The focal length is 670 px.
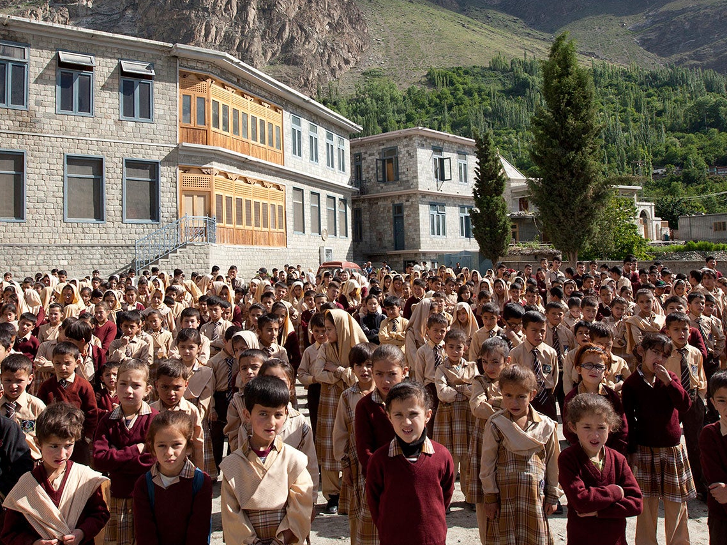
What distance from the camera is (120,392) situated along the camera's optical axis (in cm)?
421

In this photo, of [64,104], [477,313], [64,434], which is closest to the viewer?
[64,434]

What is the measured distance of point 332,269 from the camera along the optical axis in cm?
2184

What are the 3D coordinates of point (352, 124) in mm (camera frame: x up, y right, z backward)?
(7869, -573, -34781)

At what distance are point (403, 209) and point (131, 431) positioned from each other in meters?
33.9

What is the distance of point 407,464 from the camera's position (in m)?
3.48

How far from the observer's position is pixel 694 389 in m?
5.68

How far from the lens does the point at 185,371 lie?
4466 mm

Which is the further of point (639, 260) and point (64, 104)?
point (639, 260)

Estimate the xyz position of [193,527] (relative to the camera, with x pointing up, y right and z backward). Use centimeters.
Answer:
(-125, -84, -337)

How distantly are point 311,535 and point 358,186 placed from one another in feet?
113

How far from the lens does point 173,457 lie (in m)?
3.42

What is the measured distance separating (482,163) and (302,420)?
33.0m

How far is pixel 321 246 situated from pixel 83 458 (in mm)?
26600

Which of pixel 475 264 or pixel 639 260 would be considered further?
pixel 475 264

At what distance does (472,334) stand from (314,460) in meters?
3.13

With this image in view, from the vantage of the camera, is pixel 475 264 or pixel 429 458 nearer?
pixel 429 458

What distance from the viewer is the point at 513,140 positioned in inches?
2882

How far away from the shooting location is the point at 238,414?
16.4ft

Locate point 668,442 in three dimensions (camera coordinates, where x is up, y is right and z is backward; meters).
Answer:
(-1.21, 2.20, -4.90)

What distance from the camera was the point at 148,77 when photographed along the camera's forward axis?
21.5 metres

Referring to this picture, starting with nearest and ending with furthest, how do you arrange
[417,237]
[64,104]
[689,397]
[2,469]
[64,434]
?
[64,434] → [2,469] → [689,397] → [64,104] → [417,237]

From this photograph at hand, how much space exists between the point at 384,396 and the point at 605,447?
1471mm
